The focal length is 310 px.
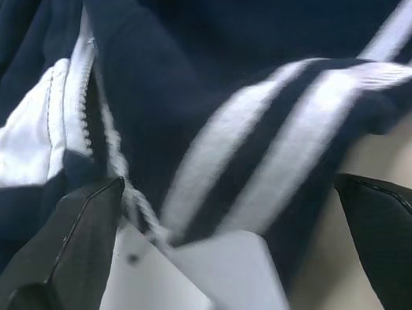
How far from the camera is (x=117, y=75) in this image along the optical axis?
0.117 metres

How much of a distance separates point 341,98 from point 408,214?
0.124 ft

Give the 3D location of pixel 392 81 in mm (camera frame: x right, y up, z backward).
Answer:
(56, 22, -95)

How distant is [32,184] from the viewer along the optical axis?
12.4 centimetres

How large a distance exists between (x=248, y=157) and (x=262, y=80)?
0.026m

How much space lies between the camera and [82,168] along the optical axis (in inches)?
4.46

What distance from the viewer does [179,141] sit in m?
0.103

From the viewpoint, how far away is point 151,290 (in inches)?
3.53

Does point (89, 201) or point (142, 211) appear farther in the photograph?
point (142, 211)

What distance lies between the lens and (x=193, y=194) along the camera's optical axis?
10.2cm

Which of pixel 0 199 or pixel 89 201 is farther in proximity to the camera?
pixel 0 199

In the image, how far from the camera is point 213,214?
3.98 inches

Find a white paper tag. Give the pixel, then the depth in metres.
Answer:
(178,305), 0.085 metres

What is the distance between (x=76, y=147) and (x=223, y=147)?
0.058m

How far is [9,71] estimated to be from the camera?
16.3 centimetres

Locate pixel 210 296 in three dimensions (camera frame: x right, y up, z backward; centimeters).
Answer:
(0.1, -4.0, -8.6)

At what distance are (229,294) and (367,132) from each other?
62 millimetres
